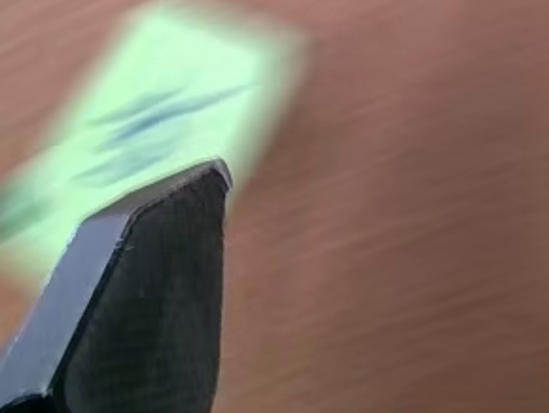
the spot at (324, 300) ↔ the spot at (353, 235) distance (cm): 1.6
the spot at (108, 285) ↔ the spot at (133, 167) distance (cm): 11.8
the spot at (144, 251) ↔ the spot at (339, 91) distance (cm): 11.4
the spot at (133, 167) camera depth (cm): 19.1
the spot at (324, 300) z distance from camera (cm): 16.9
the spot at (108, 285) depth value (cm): 7.6
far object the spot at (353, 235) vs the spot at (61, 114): spot at (61, 114)
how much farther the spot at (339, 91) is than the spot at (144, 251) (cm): 10.5
